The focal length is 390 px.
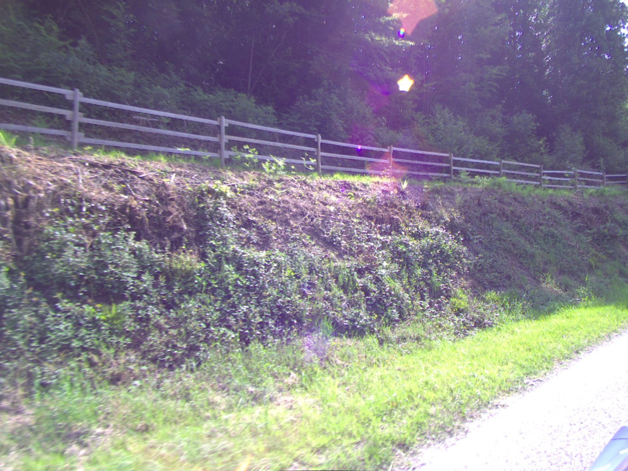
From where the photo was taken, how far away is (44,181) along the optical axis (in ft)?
16.4

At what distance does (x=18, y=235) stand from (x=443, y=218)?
8.58 metres

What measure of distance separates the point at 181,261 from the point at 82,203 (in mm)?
1456

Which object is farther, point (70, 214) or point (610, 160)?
point (610, 160)

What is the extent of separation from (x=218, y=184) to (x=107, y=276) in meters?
2.35

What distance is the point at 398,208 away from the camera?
9.57 m

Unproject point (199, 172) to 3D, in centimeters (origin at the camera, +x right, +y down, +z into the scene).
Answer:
(-203, -108, 695)

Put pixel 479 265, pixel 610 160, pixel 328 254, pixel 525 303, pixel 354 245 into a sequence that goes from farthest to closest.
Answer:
pixel 610 160
pixel 479 265
pixel 525 303
pixel 354 245
pixel 328 254

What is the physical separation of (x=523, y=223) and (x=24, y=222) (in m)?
12.0

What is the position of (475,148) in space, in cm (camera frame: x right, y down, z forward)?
(798, -414, 1894)

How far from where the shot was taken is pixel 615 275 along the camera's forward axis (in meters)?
11.6

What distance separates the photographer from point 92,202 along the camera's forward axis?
5264mm

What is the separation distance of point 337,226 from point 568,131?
86.0ft

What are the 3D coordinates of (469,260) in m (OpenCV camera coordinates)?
(3.76, 0.57, 9.35)

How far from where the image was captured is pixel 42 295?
4.38 m

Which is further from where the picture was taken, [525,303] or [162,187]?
[525,303]

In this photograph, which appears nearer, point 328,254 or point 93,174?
point 93,174

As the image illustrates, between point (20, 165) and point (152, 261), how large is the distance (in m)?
1.92

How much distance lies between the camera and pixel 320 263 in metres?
6.80

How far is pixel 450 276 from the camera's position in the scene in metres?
8.58

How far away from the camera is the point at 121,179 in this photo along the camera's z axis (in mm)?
5933

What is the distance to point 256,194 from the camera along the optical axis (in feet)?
24.3

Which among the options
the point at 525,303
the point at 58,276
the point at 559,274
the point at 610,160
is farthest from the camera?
the point at 610,160
